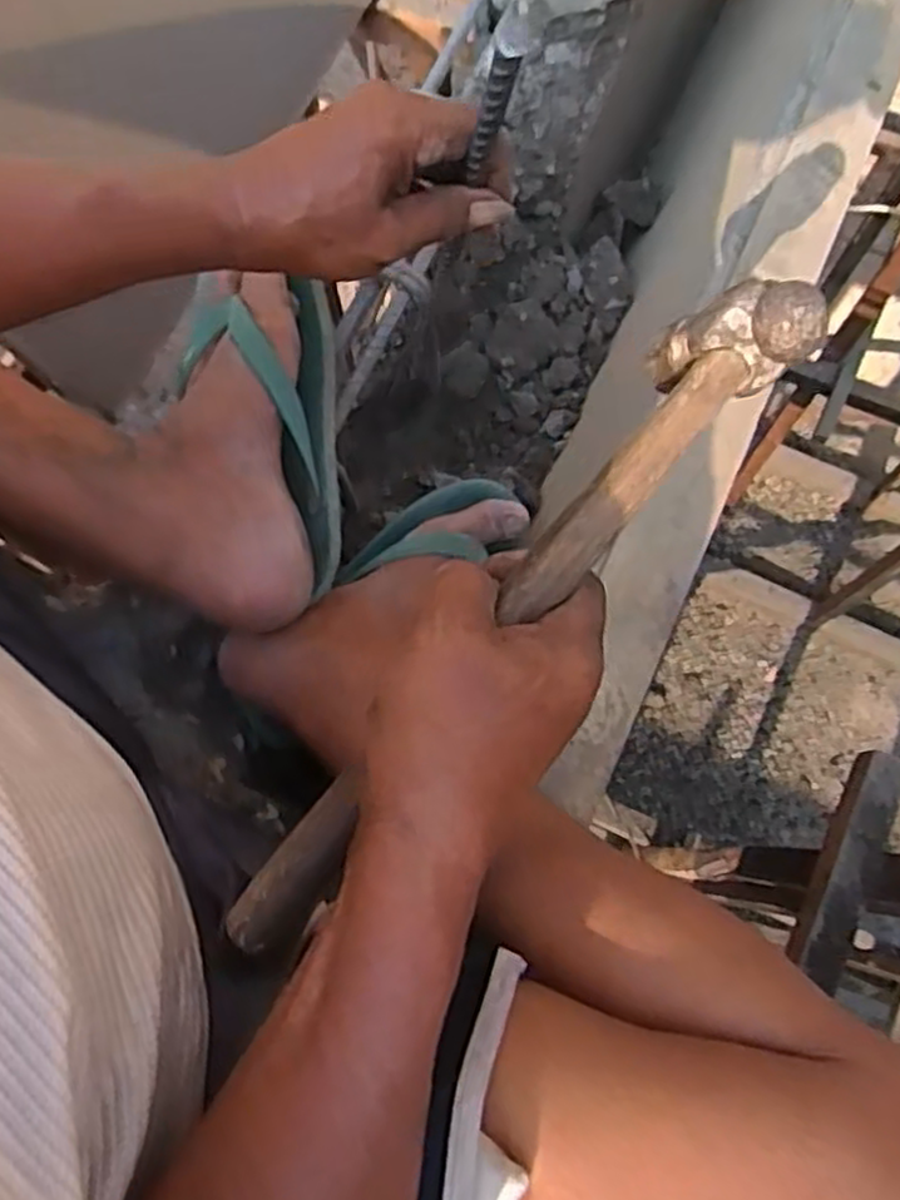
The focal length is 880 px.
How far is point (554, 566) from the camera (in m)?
0.32
